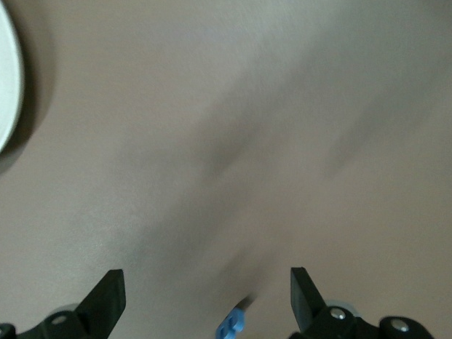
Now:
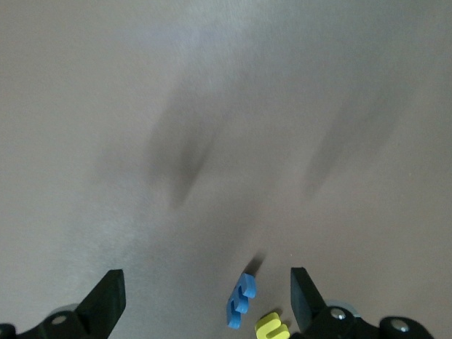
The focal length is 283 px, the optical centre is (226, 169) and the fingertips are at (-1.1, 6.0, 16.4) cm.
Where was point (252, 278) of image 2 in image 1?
[242, 313]
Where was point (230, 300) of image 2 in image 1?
[220, 328]
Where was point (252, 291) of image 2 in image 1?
[241, 325]
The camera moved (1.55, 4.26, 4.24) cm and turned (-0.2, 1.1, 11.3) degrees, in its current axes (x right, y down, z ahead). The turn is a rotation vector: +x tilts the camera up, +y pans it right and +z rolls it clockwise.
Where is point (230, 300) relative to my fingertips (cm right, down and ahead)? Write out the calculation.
In image 1: (220, 328)
Lens distortion: small
With the camera's turn undone = (220, 328) rotated by (0.2, -1.1, -11.3) degrees = (246, 325)
Parallax in y = 325 - 300 = 25 px
Pixels from centre = 325 - 169 = 156 px
Depth = (focal length × move down - pixels from centre × move ahead) / parallax = (283 × 4.26 - 156 × 4.24) / 25 = (1205.58 - 661.44) / 25 = 544.14 / 25 = 21.8 cm
Right of the camera = (x - centre x) × depth / focal length = (230 - 226) × 21.8 / 283 = 0.3 cm
Down from the camera = (y - centre y) × depth / focal length = (300 - 169) × 21.8 / 283 = 10.1 cm
From the fingertips = (right, down, depth) - fingertips = (0.3, 10.1, 21.8) - (-1.1, 6.0, 16.4) = (1.4, 4.1, 5.4) cm
Between the fingers? no
